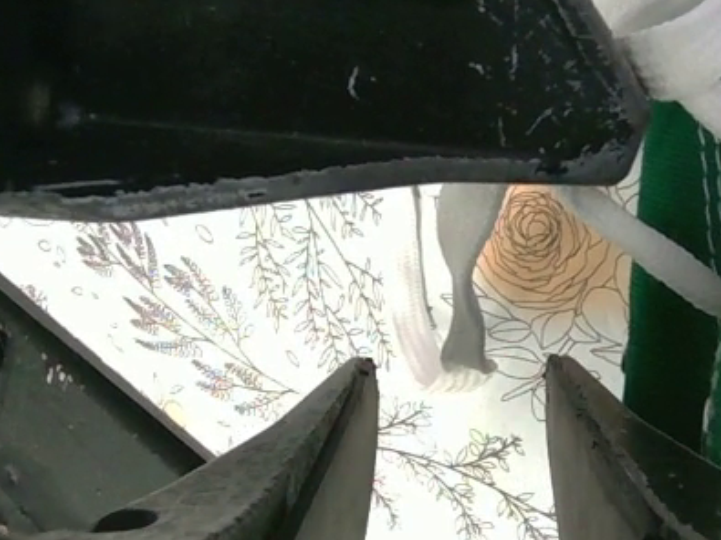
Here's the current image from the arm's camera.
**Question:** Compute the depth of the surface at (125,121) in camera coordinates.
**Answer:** 0.084 m

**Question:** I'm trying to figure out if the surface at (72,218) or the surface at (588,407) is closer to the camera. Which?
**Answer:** The surface at (72,218)

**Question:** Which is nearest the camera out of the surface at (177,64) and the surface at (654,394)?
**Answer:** The surface at (177,64)

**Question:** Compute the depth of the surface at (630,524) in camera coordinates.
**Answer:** 0.073 m

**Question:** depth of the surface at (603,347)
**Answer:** 0.177 m

